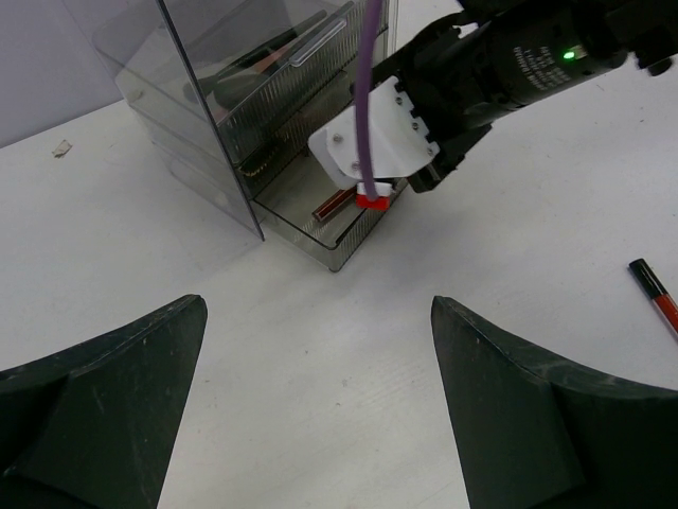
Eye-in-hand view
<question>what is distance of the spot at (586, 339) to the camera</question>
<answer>Approximately 370 mm.</answer>
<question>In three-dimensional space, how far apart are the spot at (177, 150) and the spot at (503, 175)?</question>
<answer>Close to 352 mm.</answer>
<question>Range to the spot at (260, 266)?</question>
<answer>Somewhere near 436 mm.</answer>
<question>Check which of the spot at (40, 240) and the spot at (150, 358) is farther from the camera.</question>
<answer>The farther one is the spot at (40, 240).</answer>
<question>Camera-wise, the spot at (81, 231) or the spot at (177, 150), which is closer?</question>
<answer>The spot at (177, 150) sits closer.</answer>
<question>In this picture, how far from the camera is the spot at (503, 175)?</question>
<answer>It's roughly 465 mm from the lens.</answer>
